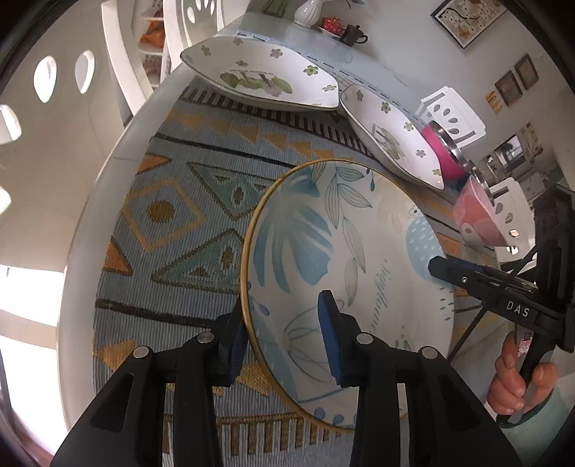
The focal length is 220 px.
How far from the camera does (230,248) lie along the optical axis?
13.6 centimetres

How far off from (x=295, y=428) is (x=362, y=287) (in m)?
0.114

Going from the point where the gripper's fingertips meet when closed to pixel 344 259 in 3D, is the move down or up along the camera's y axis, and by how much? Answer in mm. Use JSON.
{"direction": "up", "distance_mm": 20}

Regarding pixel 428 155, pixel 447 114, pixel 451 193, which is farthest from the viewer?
pixel 447 114

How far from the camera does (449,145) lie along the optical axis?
1.049 feet

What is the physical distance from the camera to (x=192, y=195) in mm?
138

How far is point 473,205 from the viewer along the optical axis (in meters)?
0.250

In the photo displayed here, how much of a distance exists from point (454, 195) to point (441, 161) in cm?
11.2

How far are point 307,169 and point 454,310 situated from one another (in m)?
0.186

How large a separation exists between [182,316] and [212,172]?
0.101m

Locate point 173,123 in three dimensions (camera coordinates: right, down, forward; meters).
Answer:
(-0.096, -0.100, 0.153)

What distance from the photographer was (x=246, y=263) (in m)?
0.104

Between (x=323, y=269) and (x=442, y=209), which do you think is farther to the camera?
(x=442, y=209)

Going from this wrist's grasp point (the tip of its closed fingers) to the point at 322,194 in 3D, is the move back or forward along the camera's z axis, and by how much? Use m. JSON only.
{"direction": "forward", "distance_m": 0.033}

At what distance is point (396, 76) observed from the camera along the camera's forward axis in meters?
0.713

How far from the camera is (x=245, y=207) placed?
0.151 m

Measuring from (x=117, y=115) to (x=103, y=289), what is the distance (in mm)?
248

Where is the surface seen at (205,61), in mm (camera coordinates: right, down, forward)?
(-94, -208, 182)

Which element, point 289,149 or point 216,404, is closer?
point 216,404

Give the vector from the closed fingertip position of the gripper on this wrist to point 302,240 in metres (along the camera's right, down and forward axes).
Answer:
(0.011, -0.034, 0.016)

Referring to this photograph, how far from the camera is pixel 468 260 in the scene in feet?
0.909

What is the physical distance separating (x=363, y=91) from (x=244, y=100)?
220 mm

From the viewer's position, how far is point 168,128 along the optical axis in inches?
5.88

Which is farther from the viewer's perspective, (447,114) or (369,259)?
(447,114)

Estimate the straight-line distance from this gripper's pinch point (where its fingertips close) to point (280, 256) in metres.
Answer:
0.025

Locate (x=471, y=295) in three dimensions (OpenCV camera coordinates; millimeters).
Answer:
(158, 47, 134)

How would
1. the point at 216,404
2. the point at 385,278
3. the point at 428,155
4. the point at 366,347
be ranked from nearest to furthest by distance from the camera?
the point at 366,347, the point at 216,404, the point at 385,278, the point at 428,155
